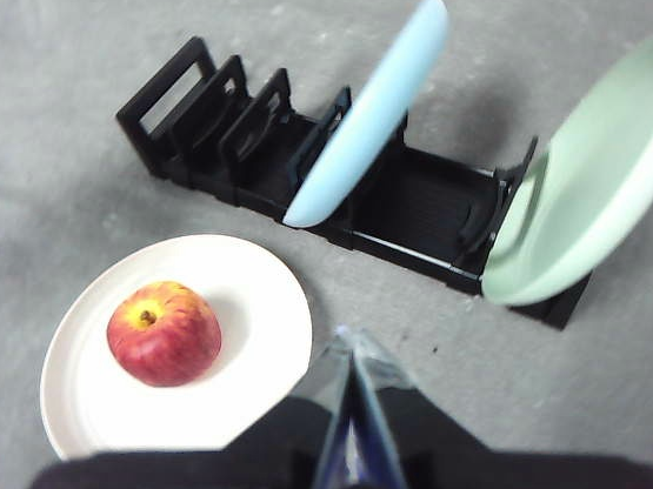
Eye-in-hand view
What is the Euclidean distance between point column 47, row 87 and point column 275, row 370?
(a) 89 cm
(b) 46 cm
(b)
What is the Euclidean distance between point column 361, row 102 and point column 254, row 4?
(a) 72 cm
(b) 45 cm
(b)
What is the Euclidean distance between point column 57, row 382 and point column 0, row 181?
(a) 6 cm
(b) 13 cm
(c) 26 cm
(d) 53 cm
(c)
